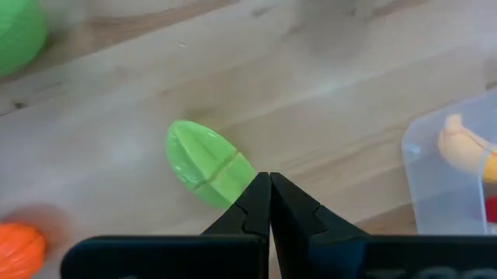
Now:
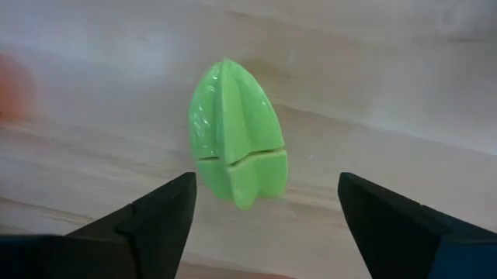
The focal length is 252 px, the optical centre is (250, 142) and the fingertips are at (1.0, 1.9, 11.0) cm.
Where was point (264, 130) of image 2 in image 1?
[217, 147]
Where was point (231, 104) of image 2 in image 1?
[190, 145]
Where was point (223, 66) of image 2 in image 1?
[174, 126]
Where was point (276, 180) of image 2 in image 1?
[245, 174]
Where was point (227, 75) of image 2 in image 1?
[178, 130]
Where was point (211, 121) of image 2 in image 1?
[185, 161]
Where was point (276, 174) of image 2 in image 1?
[244, 170]
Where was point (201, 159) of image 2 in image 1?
[194, 188]
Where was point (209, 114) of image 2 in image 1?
[181, 158]
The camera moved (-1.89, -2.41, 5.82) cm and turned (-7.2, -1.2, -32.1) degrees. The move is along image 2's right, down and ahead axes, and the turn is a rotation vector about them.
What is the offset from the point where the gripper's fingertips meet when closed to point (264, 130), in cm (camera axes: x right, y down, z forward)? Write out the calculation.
In image 1: (217, 147)
Lens distortion: small
Without the rotation = (217, 147) rotated by (7.2, 1.2, 32.1) degrees = (233, 100)
Shift in x = 233 - 264 = -31 px
Pixels from centre = 233 - 250 = -17 px
Depth = (focal length * move right - pixels from centre * move ahead) / shift = (252 * (-1.89) - (-17) * 5.82) / (-31) = (-476.28 - (-98.94)) / (-31) = -377.34 / (-31) = 12.2 cm
Right of the camera = (x - centre x) * depth / focal length = (264 - 250) * 12.2 / 252 = 0.7 cm
Down from the camera = (y - centre y) * depth / focal length = (130 - 142) * 12.2 / 252 = -0.6 cm
Offset = (right, down, depth) - fingertips = (0.7, -0.6, 12.2) - (1.0, 1.9, 11.0) = (-0.3, -2.5, 1.2) cm
Would the fingertips close on that exact spot? no
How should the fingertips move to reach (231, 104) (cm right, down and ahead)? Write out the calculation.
In image 1: (190, 145)
Lens distortion: small
Without the rotation = (190, 145) rotated by (7.2, 1.2, 32.1) degrees = (211, 84)
Shift in x = 211 - 231 = -20 px
Pixels from centre = 211 - 250 = -39 px
Depth = (focal length * move right - pixels from centre * move ahead) / shift = (252 * (-1.89) - (-39) * 5.82) / (-20) = (-476.28 - (-226.98)) / (-20) = -249.3 / (-20) = 12.5 cm
Right of the camera = (x - centre x) * depth / focal length = (231 - 250) * 12.5 / 252 = -0.9 cm
Down from the camera = (y - centre y) * depth / focal length = (104 - 142) * 12.5 / 252 = -1.9 cm
Offset = (right, down, depth) - fingertips = (-0.9, -1.9, 12.5) - (1.0, 1.9, 11.0) = (-1.9, -3.8, 1.5) cm
Would the fingertips close on that exact spot? no
